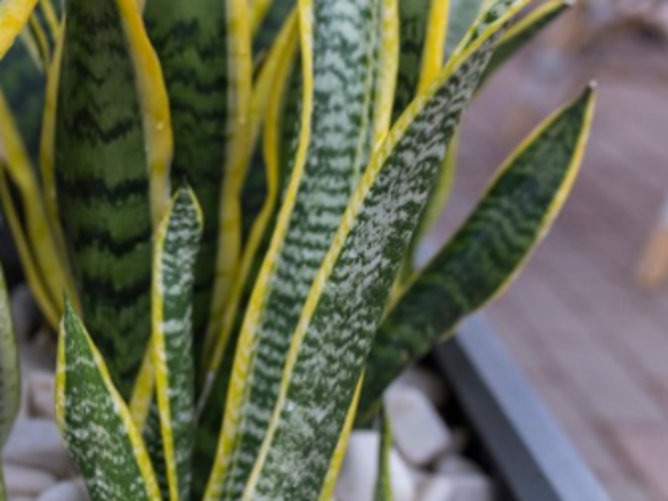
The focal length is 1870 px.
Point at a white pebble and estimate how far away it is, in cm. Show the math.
Position in the image: (417, 426)
Endpoints: (393, 388), (435, 458)
Span in the image = sqrt((435 - 393)^2 + (458 - 388)^2) = 82 px
Physical span ≈ 5.1 cm
Depth = focal length * physical span / span in the image = 1870 * 5.1 / 82 = 116.3 cm
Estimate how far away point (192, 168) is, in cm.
101.7
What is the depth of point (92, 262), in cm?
99.0
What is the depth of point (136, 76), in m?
0.918
